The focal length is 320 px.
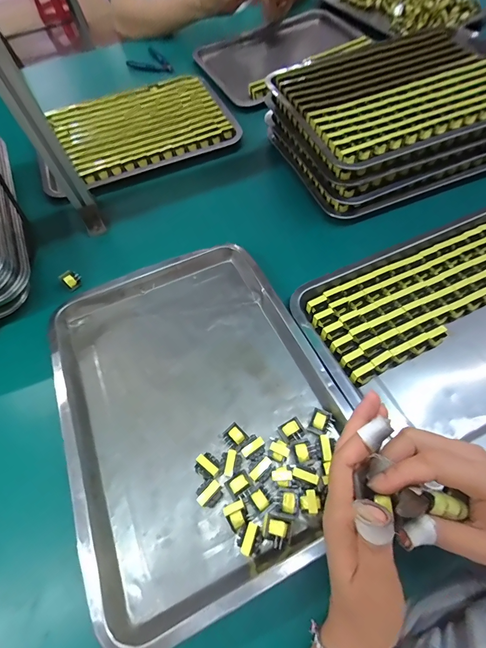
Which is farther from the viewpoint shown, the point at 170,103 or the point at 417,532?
the point at 170,103

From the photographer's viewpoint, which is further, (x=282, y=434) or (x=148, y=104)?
(x=148, y=104)

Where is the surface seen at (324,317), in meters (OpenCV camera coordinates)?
(0.101, -0.008, 0.393)

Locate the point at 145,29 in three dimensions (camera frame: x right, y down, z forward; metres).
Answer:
(-0.276, -0.837, 0.900)

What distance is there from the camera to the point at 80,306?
1.391ft

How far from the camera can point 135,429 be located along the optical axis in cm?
35.4

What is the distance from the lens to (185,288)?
443 mm

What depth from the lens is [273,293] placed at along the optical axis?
40.9cm

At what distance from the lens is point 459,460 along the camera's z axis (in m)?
0.213

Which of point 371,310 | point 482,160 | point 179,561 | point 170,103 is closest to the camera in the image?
point 179,561

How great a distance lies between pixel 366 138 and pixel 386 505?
47.1cm

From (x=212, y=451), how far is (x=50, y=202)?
1.802 ft

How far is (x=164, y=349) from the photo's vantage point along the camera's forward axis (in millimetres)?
401

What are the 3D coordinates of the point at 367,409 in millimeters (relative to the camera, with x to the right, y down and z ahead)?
(94, 65, 241)

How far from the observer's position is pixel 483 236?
0.435m

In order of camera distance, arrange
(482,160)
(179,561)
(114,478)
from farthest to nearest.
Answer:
(482,160) → (114,478) → (179,561)

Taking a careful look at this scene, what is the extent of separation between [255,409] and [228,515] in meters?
0.109

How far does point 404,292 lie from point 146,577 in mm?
405

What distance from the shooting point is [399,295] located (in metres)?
0.393

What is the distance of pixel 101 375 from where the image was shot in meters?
0.388

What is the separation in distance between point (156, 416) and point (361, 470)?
224 mm

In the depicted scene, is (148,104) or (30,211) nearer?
(30,211)

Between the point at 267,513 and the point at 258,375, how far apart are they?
0.468 ft
